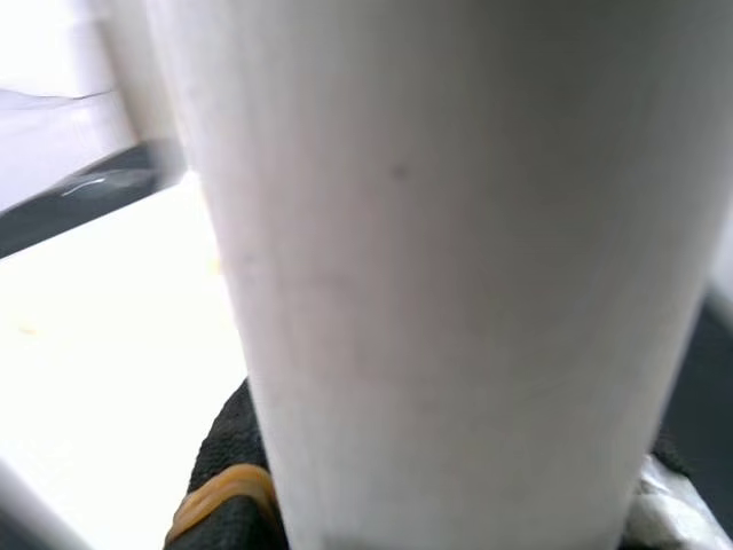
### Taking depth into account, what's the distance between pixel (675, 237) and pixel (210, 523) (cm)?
6.8 centimeters.

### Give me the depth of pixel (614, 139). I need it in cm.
4.3 centimeters.

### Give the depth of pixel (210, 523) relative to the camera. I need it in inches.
2.5 inches.

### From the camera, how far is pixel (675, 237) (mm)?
50 millimeters.

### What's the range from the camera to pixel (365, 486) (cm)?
6.2 centimeters.

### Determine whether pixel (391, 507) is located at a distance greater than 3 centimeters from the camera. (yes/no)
Yes.

